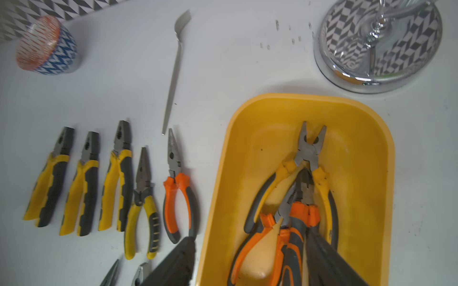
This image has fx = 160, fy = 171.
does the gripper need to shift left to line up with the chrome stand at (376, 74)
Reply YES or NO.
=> NO.
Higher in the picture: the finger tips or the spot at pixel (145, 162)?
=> The spot at pixel (145, 162).
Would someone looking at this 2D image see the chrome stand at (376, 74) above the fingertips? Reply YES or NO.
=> YES.
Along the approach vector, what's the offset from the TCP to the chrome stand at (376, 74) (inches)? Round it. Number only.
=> 6
